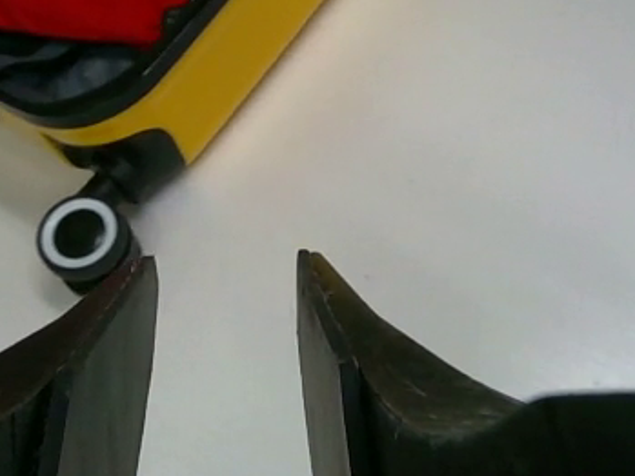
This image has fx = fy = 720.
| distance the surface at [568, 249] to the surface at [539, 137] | 3.1 in |
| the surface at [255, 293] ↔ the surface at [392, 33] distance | 8.6 in |
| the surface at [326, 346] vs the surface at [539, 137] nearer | The surface at [326, 346] |
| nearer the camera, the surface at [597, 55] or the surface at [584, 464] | The surface at [584, 464] |
